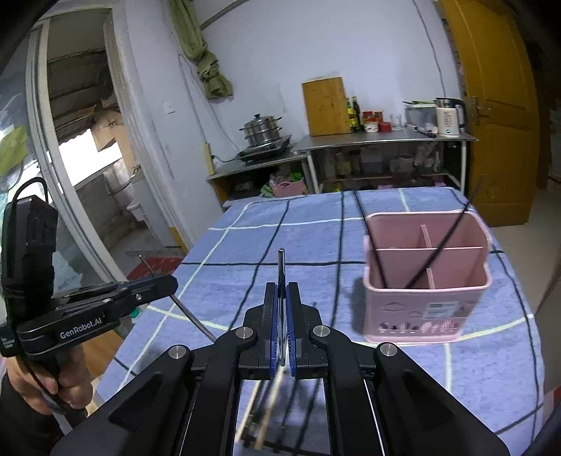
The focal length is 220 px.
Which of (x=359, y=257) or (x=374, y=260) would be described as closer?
(x=374, y=260)

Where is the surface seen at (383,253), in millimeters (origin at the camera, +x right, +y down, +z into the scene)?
(112, 18, 214)

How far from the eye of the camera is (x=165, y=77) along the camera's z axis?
100.2 centimetres

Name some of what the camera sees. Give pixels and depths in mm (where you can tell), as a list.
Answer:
- pink divided utensil holder (426,277): 191 mm
- glass door (51,161)
- blue checked tablecloth (281,239): 503 mm

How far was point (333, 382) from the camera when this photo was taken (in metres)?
0.053

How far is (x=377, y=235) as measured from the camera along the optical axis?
0.825ft

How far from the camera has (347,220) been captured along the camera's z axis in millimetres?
487

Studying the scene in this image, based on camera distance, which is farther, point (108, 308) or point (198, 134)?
point (198, 134)

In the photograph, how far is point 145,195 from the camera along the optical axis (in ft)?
5.524

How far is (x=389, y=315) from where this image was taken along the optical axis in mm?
206

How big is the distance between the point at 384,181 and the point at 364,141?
44.1cm

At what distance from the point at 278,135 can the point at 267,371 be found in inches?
59.21

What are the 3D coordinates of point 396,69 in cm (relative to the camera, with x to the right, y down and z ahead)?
(83.6, -118.3, 101.8)

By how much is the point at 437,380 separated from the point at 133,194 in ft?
11.531

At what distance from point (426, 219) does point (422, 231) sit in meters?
0.016

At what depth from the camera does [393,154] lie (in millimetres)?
1345

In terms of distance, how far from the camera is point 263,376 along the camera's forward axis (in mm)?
65

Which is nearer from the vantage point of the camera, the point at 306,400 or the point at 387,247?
the point at 306,400
